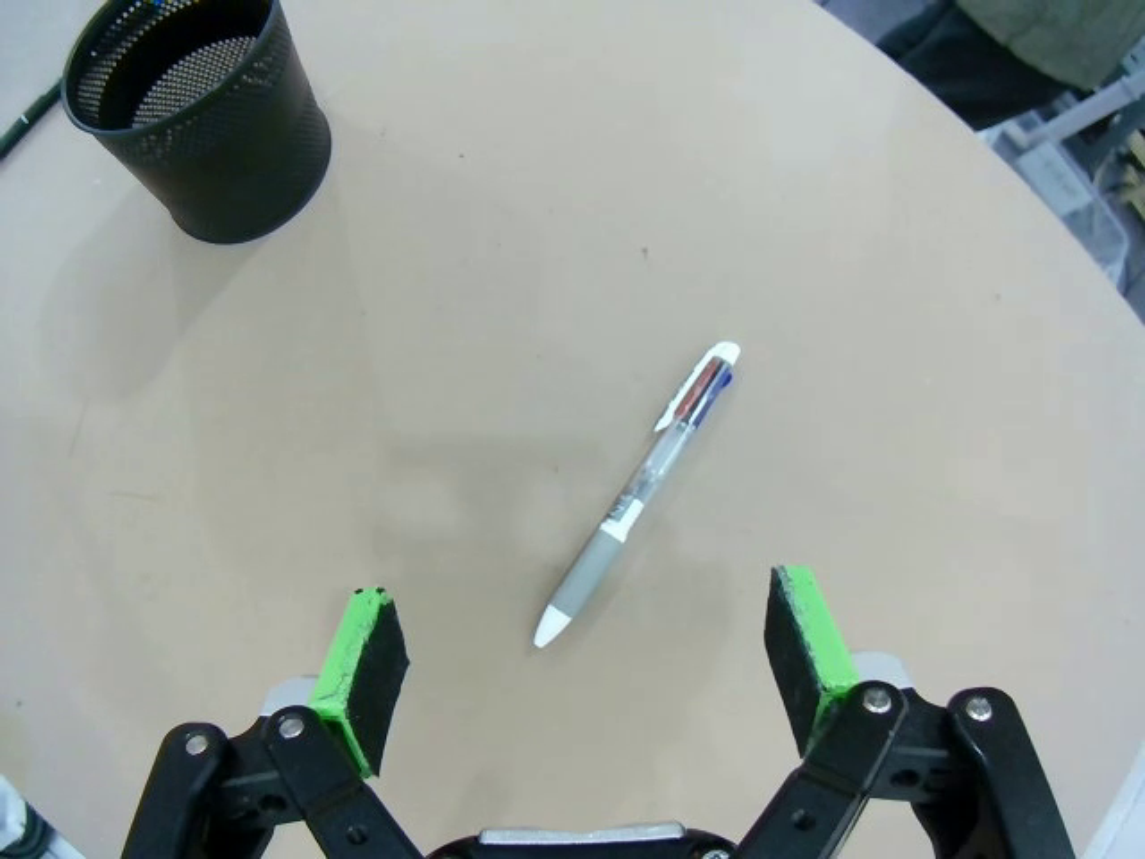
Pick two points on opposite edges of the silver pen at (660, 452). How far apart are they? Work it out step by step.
True span ≈ 14.1 cm
Opposite edges: (537, 644), (731, 342)
Span in the image = √((731 - 537)² + (644 - 342)²) = 359 px
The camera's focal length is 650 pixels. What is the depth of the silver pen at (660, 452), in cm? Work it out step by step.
Depth = focal length · true span / span in the image = 650 · 14.1 / 359 = 25.5 cm
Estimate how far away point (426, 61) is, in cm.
25.7
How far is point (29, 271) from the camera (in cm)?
22.2
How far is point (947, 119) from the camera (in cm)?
29.4
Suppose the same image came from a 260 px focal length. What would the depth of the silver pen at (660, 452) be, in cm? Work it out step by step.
Depth = focal length · true span / span in the image = 260 · 14.1 / 359 = 10.2 cm
